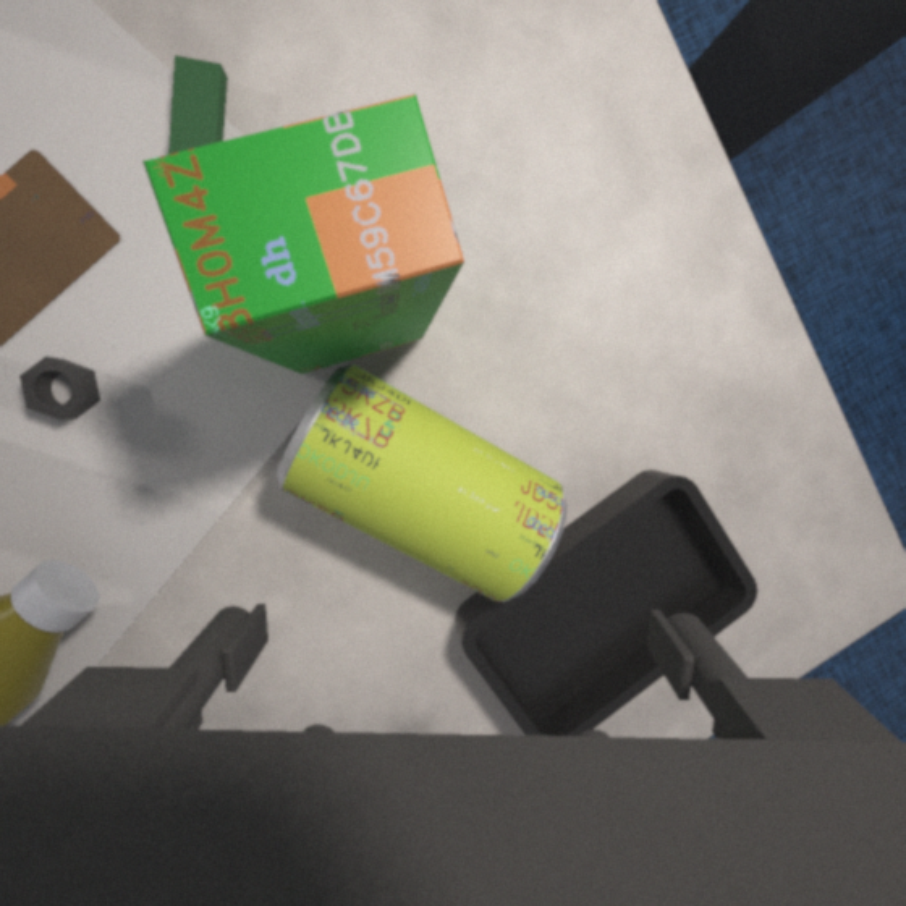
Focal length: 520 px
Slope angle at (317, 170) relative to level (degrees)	0°
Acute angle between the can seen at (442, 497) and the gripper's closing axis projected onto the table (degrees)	29°
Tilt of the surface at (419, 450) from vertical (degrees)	64°
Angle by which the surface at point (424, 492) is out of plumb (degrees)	90°
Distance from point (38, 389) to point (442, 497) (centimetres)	19.7 centimetres
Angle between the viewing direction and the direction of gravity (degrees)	9°
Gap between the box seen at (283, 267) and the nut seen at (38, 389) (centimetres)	9.4 centimetres
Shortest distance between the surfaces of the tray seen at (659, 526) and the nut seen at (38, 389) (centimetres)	21.1 centimetres
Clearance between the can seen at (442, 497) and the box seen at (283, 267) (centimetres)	0.5 centimetres
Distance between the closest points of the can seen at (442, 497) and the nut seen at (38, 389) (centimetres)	9.7 centimetres
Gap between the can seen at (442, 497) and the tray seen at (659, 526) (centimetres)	0.4 centimetres
